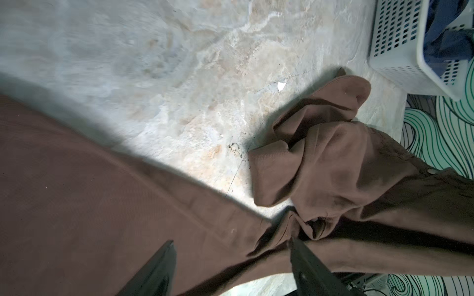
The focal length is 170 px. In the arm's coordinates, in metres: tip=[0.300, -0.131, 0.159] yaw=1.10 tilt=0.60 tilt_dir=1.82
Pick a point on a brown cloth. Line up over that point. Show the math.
Brown cloth: pixel (92, 209)
Going straight down, the gripper lands at: (183, 187)
Error right in the image ≈ -0.096 m
Error up in the image ≈ -0.016 m
Image right, in the arm's axes = (cos(yaw), sin(yaw)) = (cos(1.10), sin(1.10)) = (0.454, 0.891)
Image up, in the arm's axes = (-sin(yaw), cos(yaw)) = (-0.891, 0.454)
Move = error right × image right + error up × image up = -0.096 × (0.454, 0.891) + (-0.016) × (-0.891, 0.454) = (-0.029, -0.093) m
New position = tip + move = (0.300, -0.131) + (-0.029, -0.093) = (0.271, -0.224) m
Distance to move = √((-0.029)² + (-0.093)²) = 0.097 m
Lined up to begin with (within 0.02 m)? 0.097 ≥ 0.02, so no
